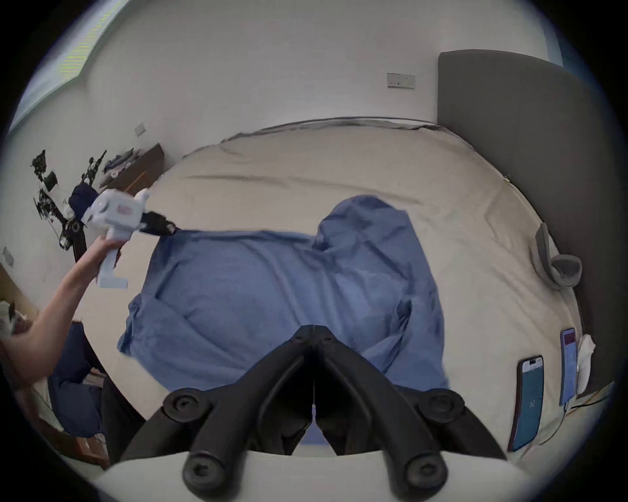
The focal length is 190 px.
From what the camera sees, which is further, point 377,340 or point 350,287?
point 350,287

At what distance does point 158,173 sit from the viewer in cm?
132.8

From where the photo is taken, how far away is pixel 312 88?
0.86 metres

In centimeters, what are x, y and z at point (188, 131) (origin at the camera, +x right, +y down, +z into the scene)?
(-103.2, -99.4, 109.5)

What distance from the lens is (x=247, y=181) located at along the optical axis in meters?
0.56

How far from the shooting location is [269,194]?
0.48 m

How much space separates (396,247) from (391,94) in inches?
45.28

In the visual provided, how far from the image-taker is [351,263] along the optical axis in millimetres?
290

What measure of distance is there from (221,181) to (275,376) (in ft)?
2.34

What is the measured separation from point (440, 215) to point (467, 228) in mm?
66

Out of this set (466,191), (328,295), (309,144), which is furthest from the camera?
(309,144)

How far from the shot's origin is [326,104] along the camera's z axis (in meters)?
0.94

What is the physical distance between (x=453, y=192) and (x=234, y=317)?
1.842ft

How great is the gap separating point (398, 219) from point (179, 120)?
1752 mm

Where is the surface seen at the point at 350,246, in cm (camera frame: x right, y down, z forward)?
(6.0, -0.8, 30.5)

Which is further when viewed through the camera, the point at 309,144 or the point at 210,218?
the point at 309,144

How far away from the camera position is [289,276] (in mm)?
294

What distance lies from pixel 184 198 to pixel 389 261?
0.76 meters

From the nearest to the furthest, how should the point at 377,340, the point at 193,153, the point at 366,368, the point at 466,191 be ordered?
the point at 366,368, the point at 377,340, the point at 466,191, the point at 193,153

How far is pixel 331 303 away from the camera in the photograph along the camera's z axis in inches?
9.87

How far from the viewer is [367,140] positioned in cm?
65.6

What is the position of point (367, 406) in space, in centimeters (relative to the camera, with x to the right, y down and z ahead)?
(1.8, 5.2, 4.7)

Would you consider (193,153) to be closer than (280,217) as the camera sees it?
No
